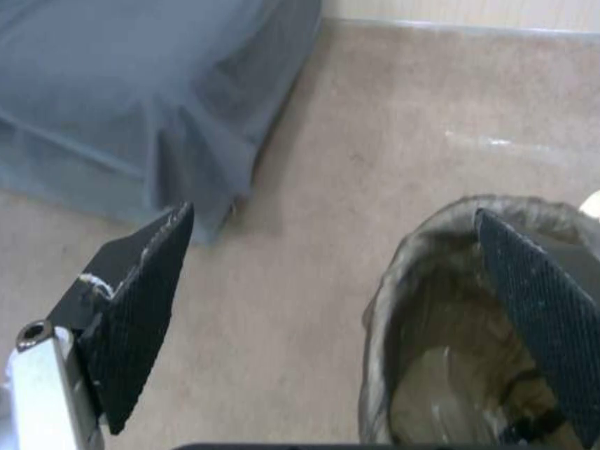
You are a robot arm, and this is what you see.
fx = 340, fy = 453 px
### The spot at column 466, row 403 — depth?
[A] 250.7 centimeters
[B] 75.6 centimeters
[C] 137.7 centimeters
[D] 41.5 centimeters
[D]

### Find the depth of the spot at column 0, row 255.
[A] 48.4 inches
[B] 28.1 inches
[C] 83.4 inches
[B]

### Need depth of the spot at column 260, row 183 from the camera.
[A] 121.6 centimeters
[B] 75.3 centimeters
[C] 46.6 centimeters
[B]

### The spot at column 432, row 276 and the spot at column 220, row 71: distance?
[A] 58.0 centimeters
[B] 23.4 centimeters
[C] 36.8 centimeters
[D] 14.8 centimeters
[C]

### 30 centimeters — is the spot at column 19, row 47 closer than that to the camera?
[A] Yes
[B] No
[B]

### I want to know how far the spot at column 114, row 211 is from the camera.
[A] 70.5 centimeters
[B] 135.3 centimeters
[A]

